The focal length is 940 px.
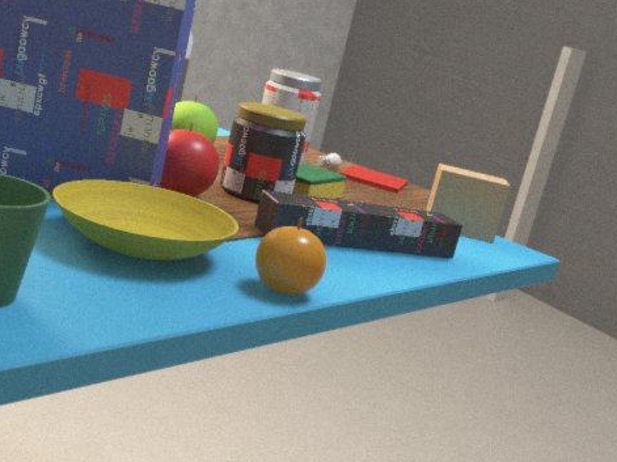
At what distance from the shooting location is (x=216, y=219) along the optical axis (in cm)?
85.8

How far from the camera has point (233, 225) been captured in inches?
32.58

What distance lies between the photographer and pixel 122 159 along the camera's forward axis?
904 mm

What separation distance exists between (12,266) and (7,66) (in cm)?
34.4

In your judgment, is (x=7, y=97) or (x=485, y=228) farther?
(x=485, y=228)

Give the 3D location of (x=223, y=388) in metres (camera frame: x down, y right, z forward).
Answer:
(0.451, -0.244, 2.680)

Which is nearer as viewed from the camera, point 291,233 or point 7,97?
point 291,233

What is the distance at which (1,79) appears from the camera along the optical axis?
89.3 cm

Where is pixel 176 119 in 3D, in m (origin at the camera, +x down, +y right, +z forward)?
(-0.143, -0.170, 1.198)

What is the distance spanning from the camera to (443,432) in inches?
108.40

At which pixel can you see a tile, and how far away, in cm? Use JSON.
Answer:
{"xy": [375, 178], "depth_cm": 134.3}

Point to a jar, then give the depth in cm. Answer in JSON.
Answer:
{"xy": [262, 151], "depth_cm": 104.1}

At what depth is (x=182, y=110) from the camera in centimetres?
120.1

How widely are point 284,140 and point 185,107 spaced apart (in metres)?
0.216

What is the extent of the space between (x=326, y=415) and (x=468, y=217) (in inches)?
63.69

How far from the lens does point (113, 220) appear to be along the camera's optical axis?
0.850m

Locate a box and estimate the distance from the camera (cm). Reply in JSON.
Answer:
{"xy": [360, 224], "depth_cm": 97.0}

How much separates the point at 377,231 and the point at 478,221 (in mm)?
222

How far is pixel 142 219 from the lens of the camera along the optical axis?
34.14 inches
